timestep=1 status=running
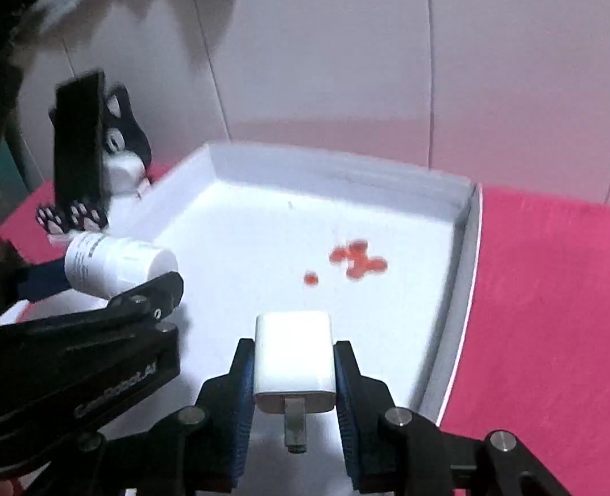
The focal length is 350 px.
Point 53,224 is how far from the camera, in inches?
It's 11.4 inches away.
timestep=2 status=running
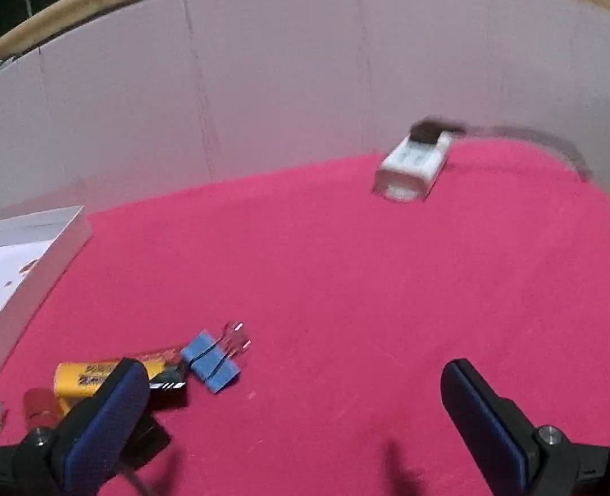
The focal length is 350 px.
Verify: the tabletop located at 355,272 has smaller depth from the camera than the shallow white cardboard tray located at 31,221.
yes
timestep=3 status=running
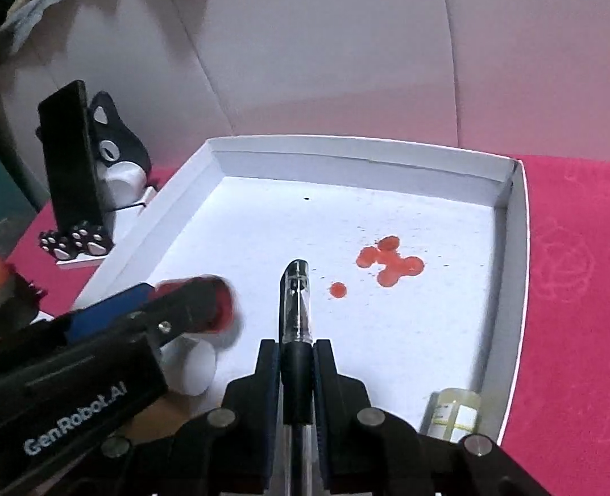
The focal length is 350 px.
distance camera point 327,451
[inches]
The depth is 2.7 inches.
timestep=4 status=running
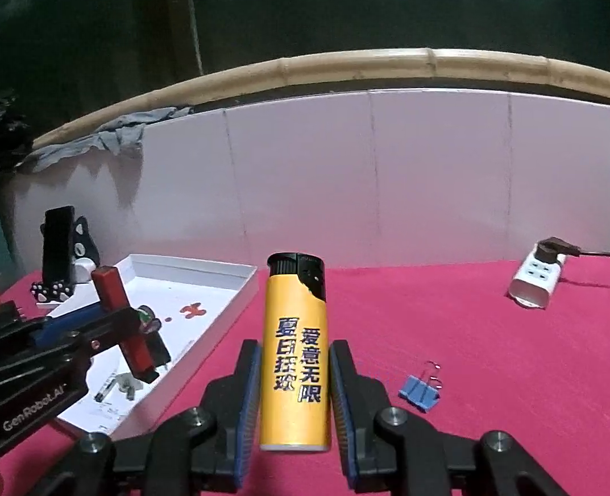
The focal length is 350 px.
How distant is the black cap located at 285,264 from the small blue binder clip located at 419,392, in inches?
My estimate is 8.2 inches.
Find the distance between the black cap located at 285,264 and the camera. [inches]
The depth is 5.5 inches.
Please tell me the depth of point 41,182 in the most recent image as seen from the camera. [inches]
That's 21.2 inches.
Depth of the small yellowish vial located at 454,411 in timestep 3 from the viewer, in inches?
Approximately 5.0 inches.
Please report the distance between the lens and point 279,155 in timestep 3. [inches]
10.6 inches, roughly.
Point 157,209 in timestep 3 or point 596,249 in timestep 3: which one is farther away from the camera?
Point 157,209 in timestep 3 is farther.
